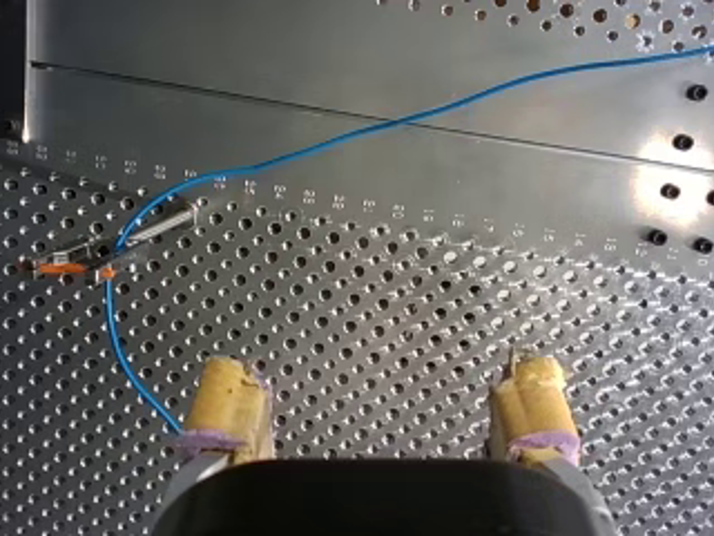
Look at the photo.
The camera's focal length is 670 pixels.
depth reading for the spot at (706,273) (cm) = 43.4
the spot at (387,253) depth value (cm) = 44.9
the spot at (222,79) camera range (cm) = 43.1
